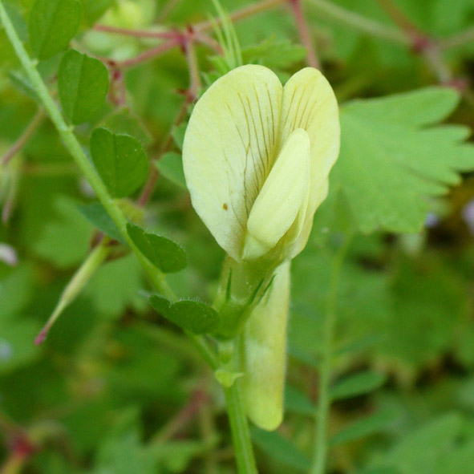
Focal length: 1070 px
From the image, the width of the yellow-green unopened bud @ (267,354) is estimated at 0.4 cm.
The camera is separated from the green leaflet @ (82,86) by 11.0 cm.
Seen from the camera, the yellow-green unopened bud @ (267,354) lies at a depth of 10.9 cm.
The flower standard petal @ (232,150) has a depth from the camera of 9.9 cm.
